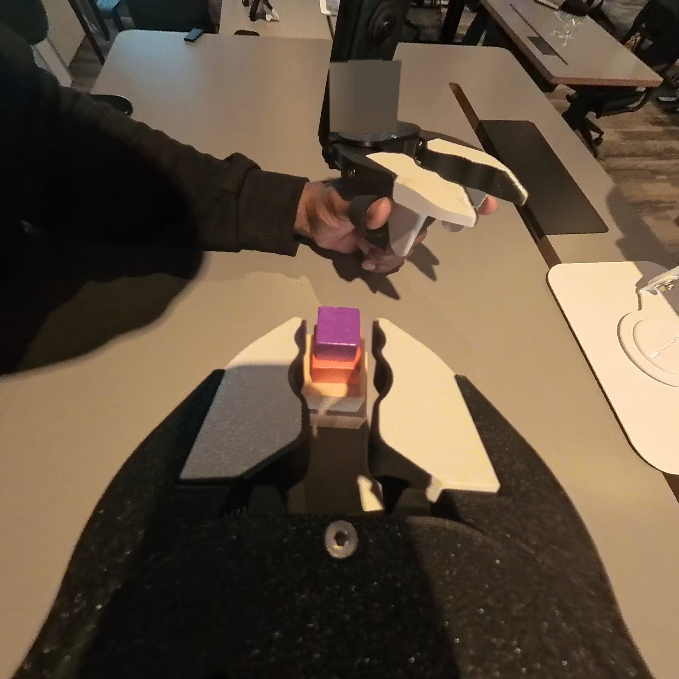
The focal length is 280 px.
Is the spot at pixel x=53, y=467 further back in the scene than the spot at pixel x=52, y=42?
[A] No
[B] Yes
[A] No
What's the length of the vector from the spot at pixel x=394, y=228 to the spot at pixel x=70, y=85?
[A] 683.1 cm
[B] 317.9 cm
[B] 317.9 cm
Tell me the distance from the viewpoint to the spot at pixel x=353, y=154.
[A] 11.6 cm
[B] 20.6 cm
[B] 20.6 cm
